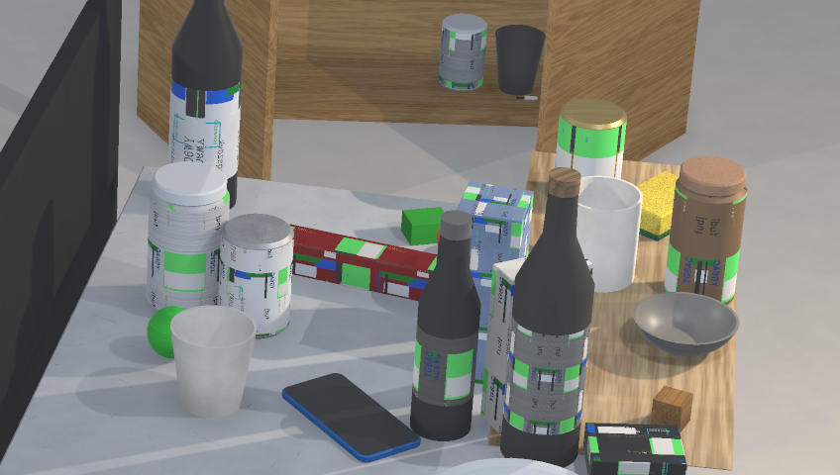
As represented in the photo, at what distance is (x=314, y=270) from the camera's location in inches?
137.42

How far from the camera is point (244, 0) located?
488.0 cm

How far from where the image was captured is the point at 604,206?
3548 mm

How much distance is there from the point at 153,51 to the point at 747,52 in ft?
3.57

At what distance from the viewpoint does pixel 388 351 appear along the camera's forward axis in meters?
3.37

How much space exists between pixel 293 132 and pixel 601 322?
1.90 m

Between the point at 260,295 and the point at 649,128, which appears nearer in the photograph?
the point at 260,295

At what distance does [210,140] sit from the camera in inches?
140.35

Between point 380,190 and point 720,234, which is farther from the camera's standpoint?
point 380,190

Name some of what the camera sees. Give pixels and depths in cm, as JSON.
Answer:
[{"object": "phone", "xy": [351, 418], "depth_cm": 323.5}, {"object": "block", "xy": [672, 408], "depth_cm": 325.3}]

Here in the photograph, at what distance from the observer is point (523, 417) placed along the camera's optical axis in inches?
124.59

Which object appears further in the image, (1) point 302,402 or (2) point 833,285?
(2) point 833,285

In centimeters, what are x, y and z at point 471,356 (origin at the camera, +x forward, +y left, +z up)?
(319.2, -4.9, -11.5)

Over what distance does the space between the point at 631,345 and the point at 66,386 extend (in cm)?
58.5

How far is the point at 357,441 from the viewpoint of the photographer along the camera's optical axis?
10.489ft

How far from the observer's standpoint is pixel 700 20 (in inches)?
227.77

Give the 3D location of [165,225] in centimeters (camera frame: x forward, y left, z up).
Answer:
(335.2, 25.7, 1.3)

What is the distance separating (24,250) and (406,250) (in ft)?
1.42
